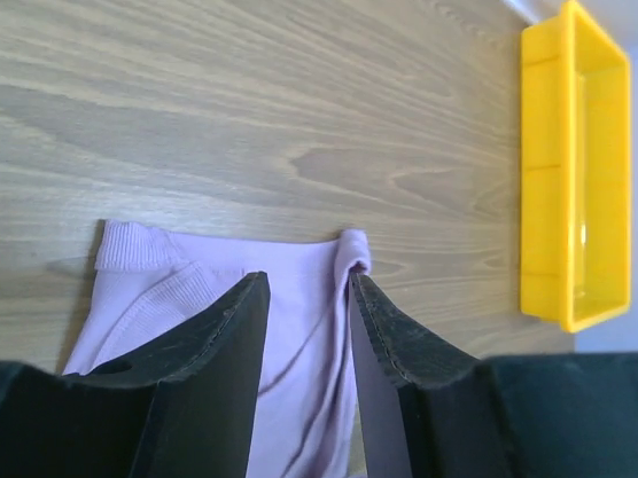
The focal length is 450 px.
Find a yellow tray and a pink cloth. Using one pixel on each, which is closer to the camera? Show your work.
Yellow tray: pixel (555, 258), depth ≈ 49.4 cm
Pink cloth: pixel (160, 275), depth ≈ 23.9 cm
Compare the depths: 23.9 < 49.4
Closer: pink cloth
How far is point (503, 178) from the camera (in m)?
0.507
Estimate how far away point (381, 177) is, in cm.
36.2
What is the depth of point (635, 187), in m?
0.654
